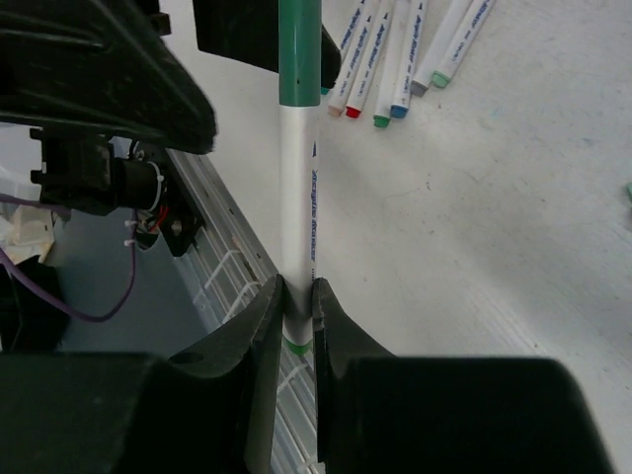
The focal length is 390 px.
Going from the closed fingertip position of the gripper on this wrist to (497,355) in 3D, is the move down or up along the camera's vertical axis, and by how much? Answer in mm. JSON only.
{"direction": "down", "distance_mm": 54}

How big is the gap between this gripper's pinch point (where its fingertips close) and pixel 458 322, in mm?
154

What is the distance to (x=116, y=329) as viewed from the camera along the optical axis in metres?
0.609

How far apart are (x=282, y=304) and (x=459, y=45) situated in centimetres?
22.5

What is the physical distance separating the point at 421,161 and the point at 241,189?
0.207m

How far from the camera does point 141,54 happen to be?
0.095m

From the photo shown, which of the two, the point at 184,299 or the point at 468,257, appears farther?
the point at 184,299

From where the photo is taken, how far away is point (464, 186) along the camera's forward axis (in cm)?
26.0

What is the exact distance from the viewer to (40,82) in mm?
113

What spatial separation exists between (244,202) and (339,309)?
31.9cm

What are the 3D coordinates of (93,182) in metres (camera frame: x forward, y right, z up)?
(0.409, -0.238, 0.065)

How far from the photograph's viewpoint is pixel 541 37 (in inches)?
9.16

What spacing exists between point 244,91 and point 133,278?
323 millimetres

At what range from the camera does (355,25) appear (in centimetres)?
32.0

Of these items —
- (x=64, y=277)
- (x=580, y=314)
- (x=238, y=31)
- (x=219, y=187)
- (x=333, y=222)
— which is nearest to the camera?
(x=238, y=31)

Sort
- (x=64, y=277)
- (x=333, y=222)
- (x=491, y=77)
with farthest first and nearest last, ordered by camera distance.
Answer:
(x=64, y=277) → (x=333, y=222) → (x=491, y=77)

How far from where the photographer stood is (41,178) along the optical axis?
0.380m

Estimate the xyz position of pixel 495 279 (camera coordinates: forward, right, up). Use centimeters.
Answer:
(24.5, 11.4, -2.4)

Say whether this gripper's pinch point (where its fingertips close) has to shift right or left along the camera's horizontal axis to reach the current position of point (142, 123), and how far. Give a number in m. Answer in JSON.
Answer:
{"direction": "left", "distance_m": 0.043}

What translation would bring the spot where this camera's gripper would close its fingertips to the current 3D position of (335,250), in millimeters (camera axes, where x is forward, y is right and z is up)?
(180, 22, 10)

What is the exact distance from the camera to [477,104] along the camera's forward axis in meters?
0.256

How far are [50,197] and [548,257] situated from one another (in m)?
0.454

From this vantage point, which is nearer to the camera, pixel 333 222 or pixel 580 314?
pixel 580 314

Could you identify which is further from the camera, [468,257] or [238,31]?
[468,257]

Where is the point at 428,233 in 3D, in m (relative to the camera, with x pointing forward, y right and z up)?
(0.276, 0.080, 0.007)

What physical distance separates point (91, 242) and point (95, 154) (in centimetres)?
33.3

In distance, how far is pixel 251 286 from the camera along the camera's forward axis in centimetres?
40.3
